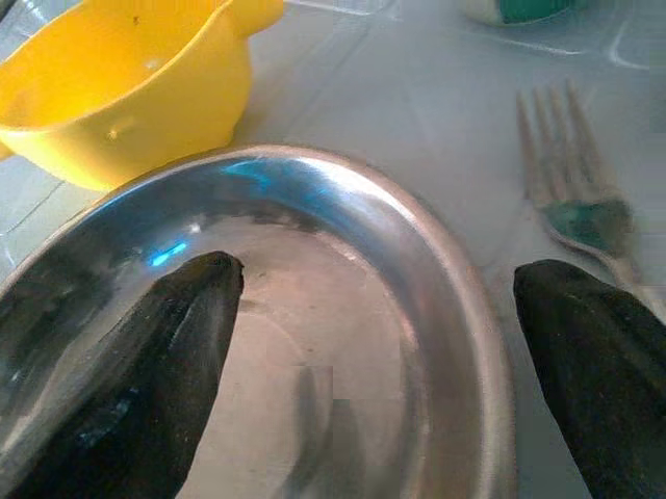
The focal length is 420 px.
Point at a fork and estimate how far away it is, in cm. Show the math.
Location: (586, 213)
Edges: (547, 229), (621, 194)
Span in pixels = √((621 - 547)² + (229 - 194)²) = 82 px
True span ≈ 2.4 cm
Depth = focal length · true span / span in pixels = 420 · 2.4 / 82 = 12.3 cm
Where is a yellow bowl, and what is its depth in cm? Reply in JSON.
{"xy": [162, 93], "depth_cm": 13.3}
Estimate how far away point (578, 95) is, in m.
0.153
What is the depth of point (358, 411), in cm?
11.2
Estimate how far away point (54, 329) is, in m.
0.149
